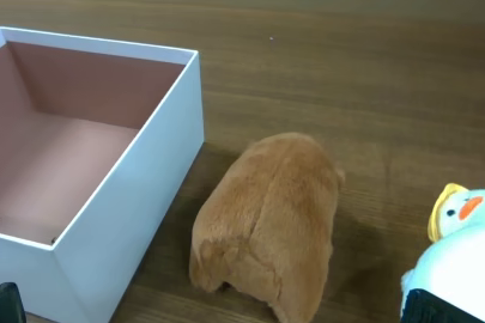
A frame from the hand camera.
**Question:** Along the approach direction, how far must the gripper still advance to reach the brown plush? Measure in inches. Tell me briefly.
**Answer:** 3.5 in from the fingertips.

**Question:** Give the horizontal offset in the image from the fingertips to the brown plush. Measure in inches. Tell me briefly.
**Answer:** Maybe 0.8 in to the right.

